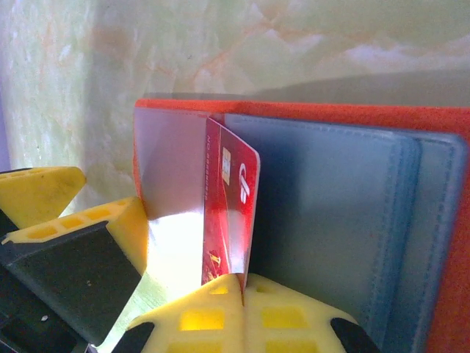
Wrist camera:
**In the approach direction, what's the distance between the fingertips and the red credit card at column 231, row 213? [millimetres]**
Still 15 millimetres.

